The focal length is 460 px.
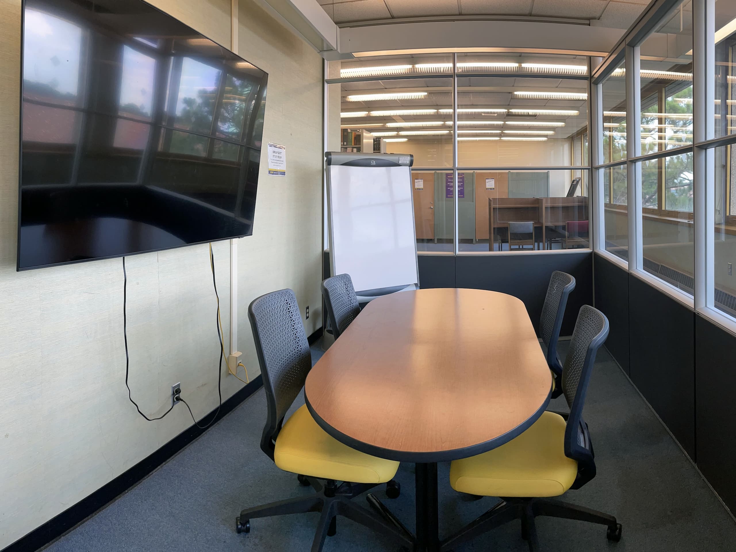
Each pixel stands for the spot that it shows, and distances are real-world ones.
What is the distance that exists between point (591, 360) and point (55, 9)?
7.05 feet

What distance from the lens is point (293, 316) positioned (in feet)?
7.04

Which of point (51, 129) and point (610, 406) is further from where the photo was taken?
point (610, 406)

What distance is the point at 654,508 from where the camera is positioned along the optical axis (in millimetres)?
2053

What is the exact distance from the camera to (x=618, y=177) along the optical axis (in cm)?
387

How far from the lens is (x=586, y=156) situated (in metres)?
4.61

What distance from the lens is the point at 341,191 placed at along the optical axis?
417cm

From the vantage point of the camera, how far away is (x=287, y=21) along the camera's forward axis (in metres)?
3.42

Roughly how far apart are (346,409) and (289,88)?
10.8ft

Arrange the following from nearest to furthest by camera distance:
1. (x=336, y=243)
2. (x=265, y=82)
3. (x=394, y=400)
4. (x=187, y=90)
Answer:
(x=394, y=400) < (x=187, y=90) < (x=265, y=82) < (x=336, y=243)

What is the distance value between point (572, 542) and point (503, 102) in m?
3.96

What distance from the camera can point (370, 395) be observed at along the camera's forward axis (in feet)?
5.04

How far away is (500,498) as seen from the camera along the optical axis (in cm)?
216

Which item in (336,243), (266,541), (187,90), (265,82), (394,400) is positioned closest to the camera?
(394,400)

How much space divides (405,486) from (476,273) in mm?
2686

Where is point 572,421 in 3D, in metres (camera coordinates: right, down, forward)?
(0.67, 0.48, 1.50)

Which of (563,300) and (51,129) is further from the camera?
(563,300)

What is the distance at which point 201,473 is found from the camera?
2.42 meters

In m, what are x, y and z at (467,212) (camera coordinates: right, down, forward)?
(1.02, -0.64, 4.67)

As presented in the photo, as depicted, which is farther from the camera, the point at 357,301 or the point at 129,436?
the point at 357,301

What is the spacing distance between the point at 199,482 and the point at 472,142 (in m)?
3.81

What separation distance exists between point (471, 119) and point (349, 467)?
3.89 metres

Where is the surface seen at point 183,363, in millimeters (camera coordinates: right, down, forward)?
(-1084, 513, 2688)
